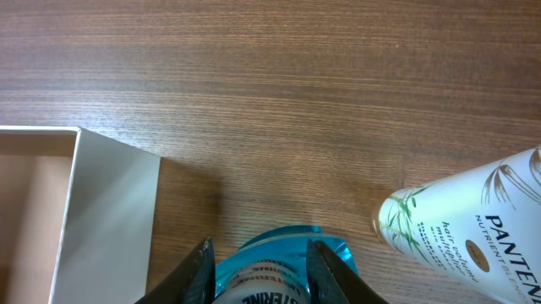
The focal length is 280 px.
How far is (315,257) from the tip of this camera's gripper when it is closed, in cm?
1.9

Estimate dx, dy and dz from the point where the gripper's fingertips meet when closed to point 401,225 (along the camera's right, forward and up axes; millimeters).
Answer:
(81, 70, -10)

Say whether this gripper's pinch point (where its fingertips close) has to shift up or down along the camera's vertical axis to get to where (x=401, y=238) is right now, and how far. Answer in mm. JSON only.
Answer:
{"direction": "down", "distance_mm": 20}

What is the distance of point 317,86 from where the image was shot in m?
0.262

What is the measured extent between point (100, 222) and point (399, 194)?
0.200 m

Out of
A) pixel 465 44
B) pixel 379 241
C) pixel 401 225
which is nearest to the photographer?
pixel 401 225

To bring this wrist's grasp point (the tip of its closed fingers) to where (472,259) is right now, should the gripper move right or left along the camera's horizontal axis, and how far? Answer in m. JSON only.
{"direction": "right", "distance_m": 0.083}

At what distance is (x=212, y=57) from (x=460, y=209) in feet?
0.810

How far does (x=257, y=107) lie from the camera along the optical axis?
0.864 ft

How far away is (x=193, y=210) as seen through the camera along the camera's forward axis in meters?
0.250

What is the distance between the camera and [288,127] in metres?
0.256

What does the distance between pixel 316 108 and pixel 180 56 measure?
15.1 cm

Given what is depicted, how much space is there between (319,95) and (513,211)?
0.190 m

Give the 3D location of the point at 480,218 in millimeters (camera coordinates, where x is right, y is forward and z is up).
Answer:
(78, 99, -24)

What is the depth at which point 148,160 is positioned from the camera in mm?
240

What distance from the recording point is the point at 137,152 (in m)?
0.223

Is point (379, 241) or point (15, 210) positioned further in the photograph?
point (15, 210)

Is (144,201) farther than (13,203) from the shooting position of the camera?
No

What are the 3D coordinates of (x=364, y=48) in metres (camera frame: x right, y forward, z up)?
(0.094, 0.265, 0.100)

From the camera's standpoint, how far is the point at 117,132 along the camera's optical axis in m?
0.273

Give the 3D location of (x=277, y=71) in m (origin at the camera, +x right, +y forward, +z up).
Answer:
(0.010, 0.269, 0.078)

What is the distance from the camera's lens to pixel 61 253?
0.487 feet

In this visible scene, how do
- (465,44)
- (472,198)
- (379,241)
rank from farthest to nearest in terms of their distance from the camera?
(465,44) → (379,241) → (472,198)

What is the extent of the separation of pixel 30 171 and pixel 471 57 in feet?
1.444

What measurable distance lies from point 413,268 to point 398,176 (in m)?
0.076

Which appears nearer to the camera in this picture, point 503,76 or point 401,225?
point 401,225

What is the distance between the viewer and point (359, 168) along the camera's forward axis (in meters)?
0.242
